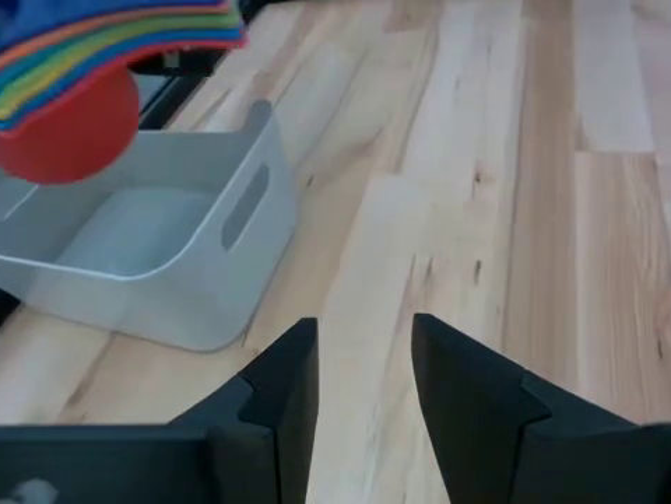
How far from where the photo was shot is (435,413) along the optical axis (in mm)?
89

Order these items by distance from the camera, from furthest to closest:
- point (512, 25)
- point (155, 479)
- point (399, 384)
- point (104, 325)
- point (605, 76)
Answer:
point (512, 25) → point (605, 76) → point (104, 325) → point (399, 384) → point (155, 479)

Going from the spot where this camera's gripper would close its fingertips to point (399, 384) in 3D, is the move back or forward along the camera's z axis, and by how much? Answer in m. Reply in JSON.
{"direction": "forward", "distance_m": 0.114}

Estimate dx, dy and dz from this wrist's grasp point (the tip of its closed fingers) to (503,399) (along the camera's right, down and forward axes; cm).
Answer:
(1.8, 0.1, -4.4)

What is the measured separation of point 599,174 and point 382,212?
13.5 cm

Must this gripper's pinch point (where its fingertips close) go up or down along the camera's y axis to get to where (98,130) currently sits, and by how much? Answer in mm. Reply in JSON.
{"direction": "up", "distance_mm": 76}

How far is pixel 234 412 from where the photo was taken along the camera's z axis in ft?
0.201

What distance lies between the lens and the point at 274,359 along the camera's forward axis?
8.0 cm

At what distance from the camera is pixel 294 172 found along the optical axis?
35.1 centimetres

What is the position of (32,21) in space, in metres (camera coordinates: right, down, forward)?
(-0.118, -0.090, 0.172)

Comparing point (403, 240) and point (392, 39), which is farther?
point (392, 39)

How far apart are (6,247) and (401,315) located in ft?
0.886

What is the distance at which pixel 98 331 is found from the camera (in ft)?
0.939

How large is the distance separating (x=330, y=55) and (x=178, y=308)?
34.0cm

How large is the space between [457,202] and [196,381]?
0.193 meters

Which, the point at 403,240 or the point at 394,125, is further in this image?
the point at 394,125

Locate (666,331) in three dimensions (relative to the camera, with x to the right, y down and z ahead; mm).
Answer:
(154, 37, 213)

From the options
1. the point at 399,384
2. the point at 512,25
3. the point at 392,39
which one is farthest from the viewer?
the point at 392,39

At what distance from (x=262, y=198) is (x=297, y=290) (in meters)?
0.060

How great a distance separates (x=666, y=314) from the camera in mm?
219

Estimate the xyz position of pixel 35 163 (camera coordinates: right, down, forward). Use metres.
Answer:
(-0.138, -0.041, 0.203)

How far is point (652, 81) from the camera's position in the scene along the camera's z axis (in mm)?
331

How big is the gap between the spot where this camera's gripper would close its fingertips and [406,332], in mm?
137

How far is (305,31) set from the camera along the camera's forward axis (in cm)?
51.0

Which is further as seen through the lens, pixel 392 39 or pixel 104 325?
pixel 392 39

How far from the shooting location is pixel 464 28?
1.437ft

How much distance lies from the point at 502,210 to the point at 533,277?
53 millimetres
